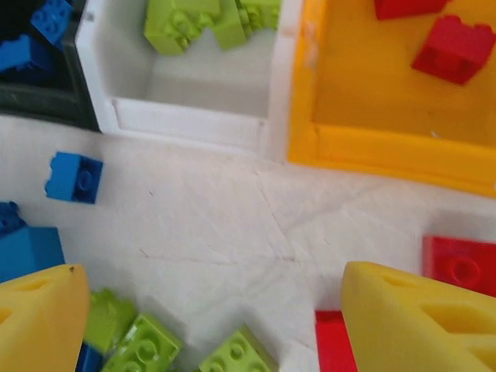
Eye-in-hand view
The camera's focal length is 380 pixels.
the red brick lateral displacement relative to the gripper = right 128 mm
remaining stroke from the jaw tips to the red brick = 78 mm
